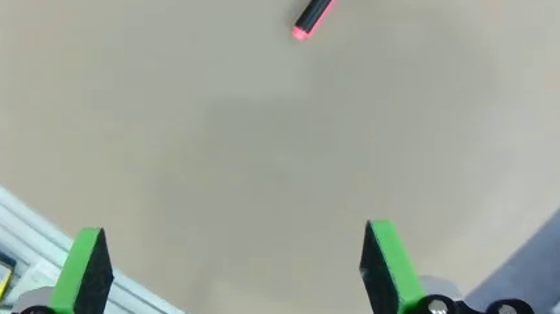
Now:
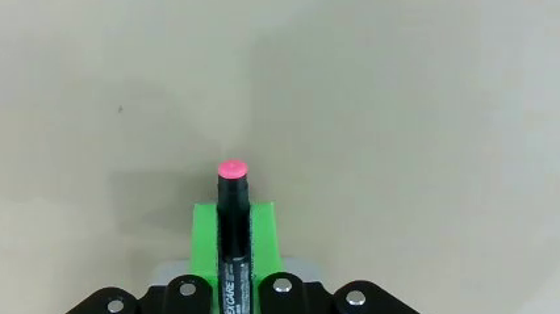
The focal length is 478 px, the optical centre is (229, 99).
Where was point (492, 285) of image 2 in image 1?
[503, 57]
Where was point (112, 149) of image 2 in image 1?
out of view
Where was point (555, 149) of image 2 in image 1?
out of view
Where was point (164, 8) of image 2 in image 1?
out of view
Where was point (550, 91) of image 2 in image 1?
out of view
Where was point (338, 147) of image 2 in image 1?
out of view
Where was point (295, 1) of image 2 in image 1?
out of view
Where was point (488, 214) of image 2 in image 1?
out of view
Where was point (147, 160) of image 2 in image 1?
out of view
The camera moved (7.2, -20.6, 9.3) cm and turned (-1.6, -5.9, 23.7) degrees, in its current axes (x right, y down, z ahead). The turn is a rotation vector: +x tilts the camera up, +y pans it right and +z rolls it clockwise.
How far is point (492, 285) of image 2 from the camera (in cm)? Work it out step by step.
In image 1: (503, 57)
Lens distortion: too large to triangulate
Depth by eye ≈ 18.6 cm
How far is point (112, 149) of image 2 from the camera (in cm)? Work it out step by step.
In image 1: out of view, so can't triangulate
Depth by eye ≈ 15.8 cm
